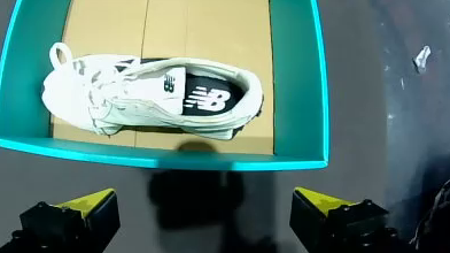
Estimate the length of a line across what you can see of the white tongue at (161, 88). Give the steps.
Real size ~ 6.1 cm
Opposite edges: (129, 86), (184, 91)
Size in the image = sqrt((184 - 129)**2 + (91 - 86)**2) = 55 px
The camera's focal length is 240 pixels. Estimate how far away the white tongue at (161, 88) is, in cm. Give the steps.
Depth = focal length * real size / size in the image = 240 * 6.1 / 55 = 26.6 cm
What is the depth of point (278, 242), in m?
0.347
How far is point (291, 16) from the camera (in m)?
0.318
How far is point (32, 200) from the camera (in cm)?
30.7
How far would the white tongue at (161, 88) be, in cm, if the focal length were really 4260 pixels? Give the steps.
Depth = focal length * real size / size in the image = 4260 * 6.1 / 55 = 472.5 cm
